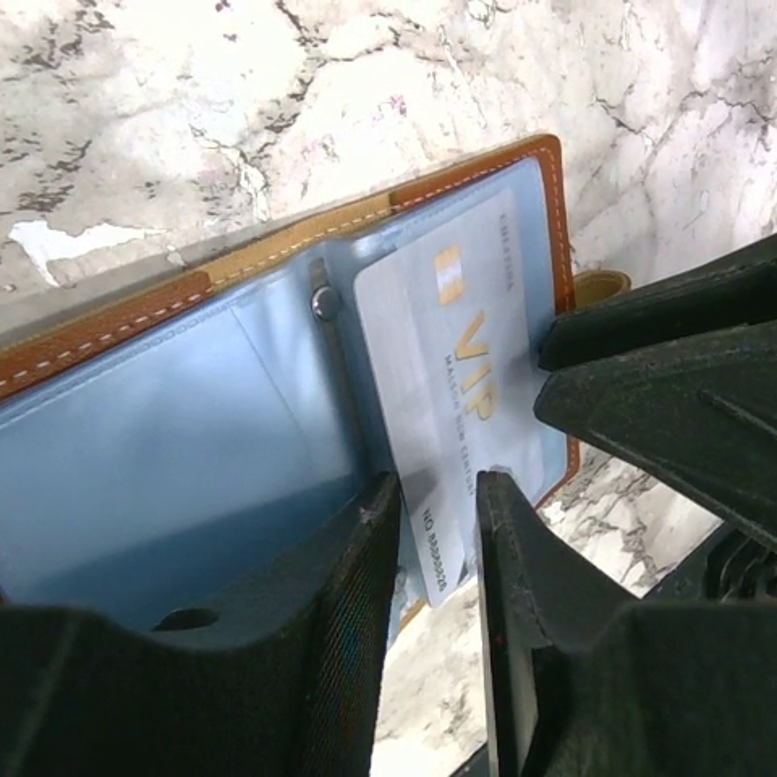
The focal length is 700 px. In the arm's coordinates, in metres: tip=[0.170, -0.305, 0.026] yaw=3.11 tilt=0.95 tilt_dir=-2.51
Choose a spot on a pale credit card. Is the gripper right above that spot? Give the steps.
Pale credit card: pixel (437, 292)
Where the gripper would land: (421, 477)
Offset right in the image ≈ 0.006 m
Offset up in the image ≈ 0.039 m
Image right, in the arm's axes = (cos(yaw), sin(yaw)) = (cos(3.11), sin(3.11)) = (-1.000, 0.032)
Image up, in the arm's axes = (-sin(yaw), cos(yaw)) = (-0.032, -1.000)
Move = offset right × image right + offset up × image up = 0.006 × (-1.000, 0.032) + 0.039 × (-0.032, -1.000) = (-0.007, -0.039) m
New position = tip + move = (0.170, -0.305) + (-0.007, -0.039) = (0.163, -0.344) m
Distance to move = √((-0.007)² + (-0.039)²) = 0.040 m
Lined up (within 0.02 m)? 0.040 ≥ 0.02, so no
